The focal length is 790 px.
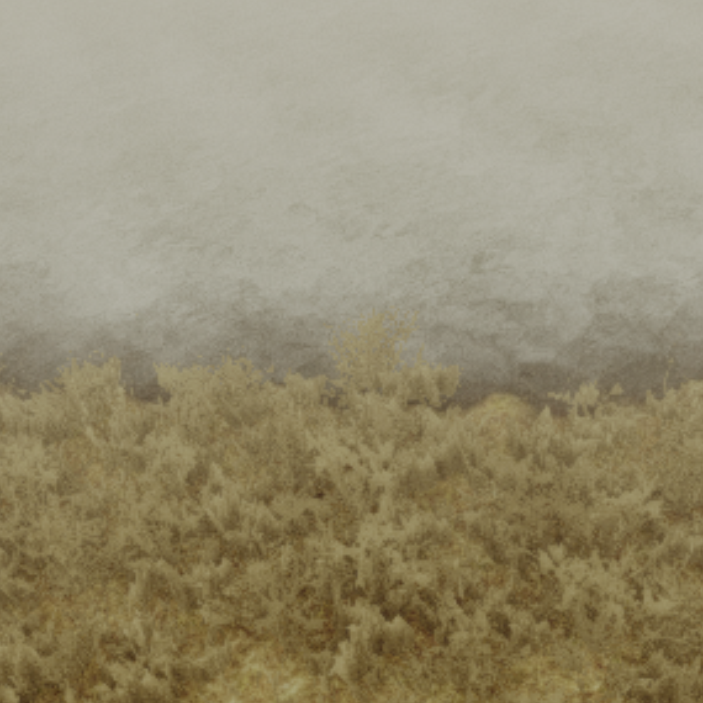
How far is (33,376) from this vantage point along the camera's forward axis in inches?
276

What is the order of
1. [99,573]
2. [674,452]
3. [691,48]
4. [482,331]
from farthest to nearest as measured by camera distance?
[691,48], [482,331], [674,452], [99,573]

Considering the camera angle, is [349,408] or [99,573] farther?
[349,408]

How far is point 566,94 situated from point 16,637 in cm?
1026

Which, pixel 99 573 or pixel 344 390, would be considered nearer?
pixel 99 573

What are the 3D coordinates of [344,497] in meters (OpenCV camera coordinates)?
(-0.07, 0.98, 5.24)

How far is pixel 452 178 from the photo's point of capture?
986 centimetres

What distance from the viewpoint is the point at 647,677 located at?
14.2 ft

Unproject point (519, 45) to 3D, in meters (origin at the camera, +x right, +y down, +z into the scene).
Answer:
(2.58, -4.89, 13.59)

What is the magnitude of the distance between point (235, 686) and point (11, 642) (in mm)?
1459

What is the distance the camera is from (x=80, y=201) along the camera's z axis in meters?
10.3

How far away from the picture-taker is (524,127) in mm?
10938

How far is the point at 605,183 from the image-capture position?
9372mm

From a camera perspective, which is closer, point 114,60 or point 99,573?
point 99,573

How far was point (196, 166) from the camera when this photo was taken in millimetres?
10946

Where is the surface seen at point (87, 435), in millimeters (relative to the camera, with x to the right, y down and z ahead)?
(-2001, 639, 5695)

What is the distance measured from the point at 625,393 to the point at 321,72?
924cm

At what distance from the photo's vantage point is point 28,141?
1237 cm

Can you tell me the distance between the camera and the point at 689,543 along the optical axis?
4.89m

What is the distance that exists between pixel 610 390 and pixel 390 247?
121 inches

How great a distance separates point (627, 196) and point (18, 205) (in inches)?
298

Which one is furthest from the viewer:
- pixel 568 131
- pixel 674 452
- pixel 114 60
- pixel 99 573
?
pixel 114 60

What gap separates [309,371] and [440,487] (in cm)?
173
